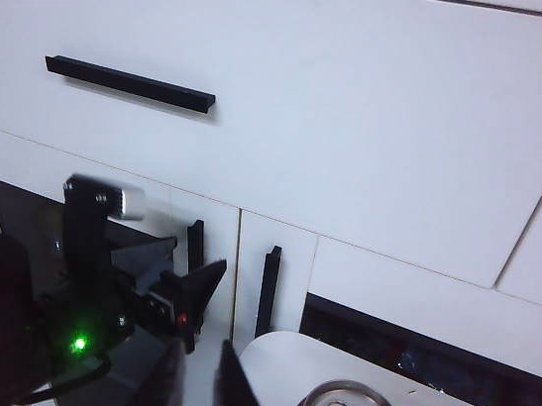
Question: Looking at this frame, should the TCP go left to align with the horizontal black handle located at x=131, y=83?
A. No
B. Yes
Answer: B. Yes

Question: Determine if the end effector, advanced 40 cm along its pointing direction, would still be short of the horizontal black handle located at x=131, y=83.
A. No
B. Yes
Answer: A. No

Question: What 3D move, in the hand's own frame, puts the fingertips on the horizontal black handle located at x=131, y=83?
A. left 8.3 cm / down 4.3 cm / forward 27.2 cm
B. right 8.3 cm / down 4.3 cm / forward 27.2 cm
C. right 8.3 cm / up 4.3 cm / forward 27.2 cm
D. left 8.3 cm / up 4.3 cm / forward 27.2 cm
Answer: A. left 8.3 cm / down 4.3 cm / forward 27.2 cm

